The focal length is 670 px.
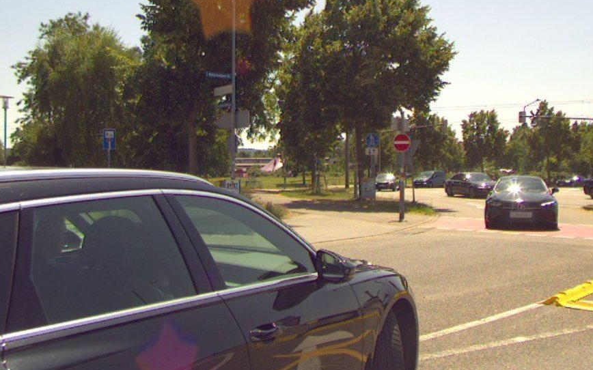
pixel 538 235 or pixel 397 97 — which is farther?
pixel 397 97

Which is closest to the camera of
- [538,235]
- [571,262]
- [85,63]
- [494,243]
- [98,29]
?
[571,262]

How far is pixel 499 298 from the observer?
7953 millimetres

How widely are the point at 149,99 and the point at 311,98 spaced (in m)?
10.8

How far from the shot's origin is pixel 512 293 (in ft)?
27.4

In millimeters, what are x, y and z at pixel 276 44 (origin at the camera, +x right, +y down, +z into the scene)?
(-776, -4891, 24175)

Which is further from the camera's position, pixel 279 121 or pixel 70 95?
pixel 279 121

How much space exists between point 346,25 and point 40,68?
878 inches

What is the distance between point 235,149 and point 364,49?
40.6 ft

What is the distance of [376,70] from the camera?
29.5m

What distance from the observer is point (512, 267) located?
410 inches

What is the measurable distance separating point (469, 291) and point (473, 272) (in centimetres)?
166

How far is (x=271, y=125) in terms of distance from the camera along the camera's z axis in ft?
181

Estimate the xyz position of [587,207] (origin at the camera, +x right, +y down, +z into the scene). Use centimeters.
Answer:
(1067, 79, 2628)

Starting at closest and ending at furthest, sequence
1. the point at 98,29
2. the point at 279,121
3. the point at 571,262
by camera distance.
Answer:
the point at 571,262 → the point at 98,29 → the point at 279,121

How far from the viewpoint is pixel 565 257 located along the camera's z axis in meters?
11.7

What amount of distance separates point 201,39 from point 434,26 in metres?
14.8

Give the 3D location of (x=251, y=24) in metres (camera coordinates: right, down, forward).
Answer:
(-1.59, -5.33, 22.98)

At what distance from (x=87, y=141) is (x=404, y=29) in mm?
22591

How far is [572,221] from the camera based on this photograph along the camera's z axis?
1990 cm

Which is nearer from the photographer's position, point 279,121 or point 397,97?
point 397,97

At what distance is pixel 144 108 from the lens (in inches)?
902

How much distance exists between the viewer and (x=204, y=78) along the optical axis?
22.9m
